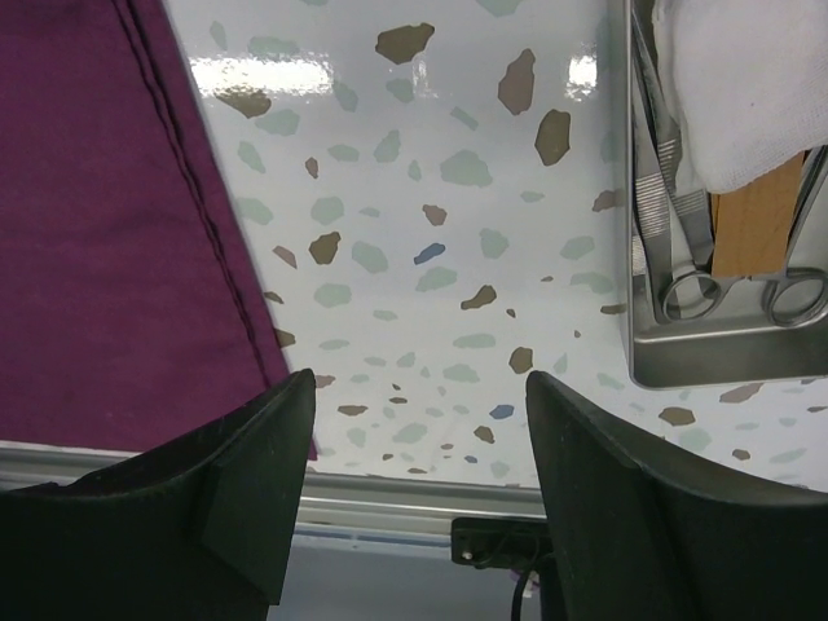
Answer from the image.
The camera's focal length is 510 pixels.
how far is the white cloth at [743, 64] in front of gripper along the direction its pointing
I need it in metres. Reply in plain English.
Projected onto the approach axis, the distance from the fingertips to the white cloth at [743, 64] comes to 0.058 m.

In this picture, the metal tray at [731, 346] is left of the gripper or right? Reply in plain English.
To line up with the metal tray at [731, 346], the gripper must shift right.

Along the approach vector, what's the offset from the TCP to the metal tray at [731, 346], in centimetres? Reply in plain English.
Moving straight along its axis, the tool tip reaches the level of the metal tray at [731, 346] after 5.6 cm.

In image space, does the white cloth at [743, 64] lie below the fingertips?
No.

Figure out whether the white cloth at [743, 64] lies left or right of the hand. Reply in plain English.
To reach the white cloth at [743, 64], the hand has to go right.

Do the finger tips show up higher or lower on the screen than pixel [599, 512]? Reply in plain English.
In the image, the finger tips appear higher than pixel [599, 512].

